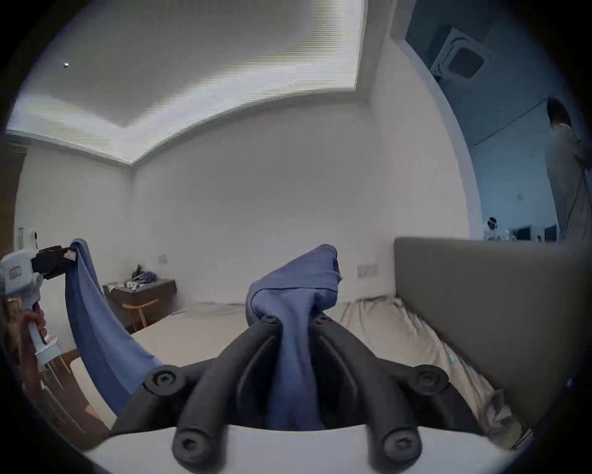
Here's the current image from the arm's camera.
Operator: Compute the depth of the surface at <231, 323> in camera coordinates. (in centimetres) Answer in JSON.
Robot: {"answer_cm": 116.5}
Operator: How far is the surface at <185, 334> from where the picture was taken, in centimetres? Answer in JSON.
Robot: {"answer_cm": 95.3}
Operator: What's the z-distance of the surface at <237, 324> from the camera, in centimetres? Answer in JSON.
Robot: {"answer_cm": 113.7}
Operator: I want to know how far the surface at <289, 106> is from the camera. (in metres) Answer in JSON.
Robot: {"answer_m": 1.436}
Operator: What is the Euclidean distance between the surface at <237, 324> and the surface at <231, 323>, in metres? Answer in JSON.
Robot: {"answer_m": 0.066}
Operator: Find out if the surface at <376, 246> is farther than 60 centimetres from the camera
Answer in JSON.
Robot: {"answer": true}
